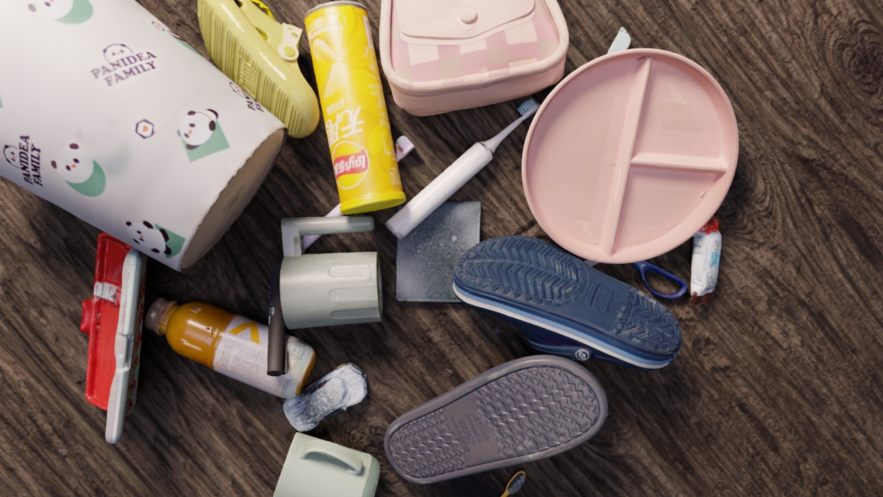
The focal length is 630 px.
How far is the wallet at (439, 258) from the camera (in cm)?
73.1
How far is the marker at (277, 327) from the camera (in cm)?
70.1
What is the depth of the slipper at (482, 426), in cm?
72.6
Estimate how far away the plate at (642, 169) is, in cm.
67.6
